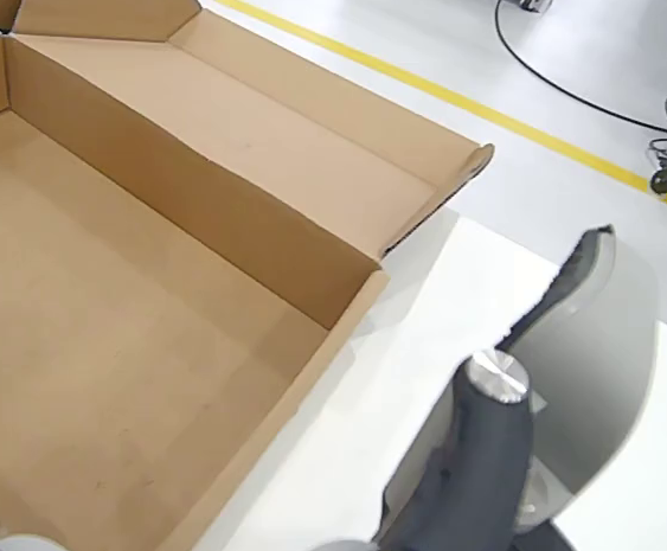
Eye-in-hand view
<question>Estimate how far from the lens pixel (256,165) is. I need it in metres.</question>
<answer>About 0.37 metres.</answer>
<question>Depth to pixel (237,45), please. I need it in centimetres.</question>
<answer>It's about 55 centimetres away.</answer>
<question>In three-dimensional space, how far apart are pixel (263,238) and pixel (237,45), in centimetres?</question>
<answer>Best guess: 29 centimetres.</answer>
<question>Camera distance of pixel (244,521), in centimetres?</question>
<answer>The camera is 30 centimetres from pixel (244,521).</answer>
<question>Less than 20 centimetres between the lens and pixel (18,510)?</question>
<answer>nope</answer>
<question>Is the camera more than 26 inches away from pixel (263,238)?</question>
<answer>nope</answer>
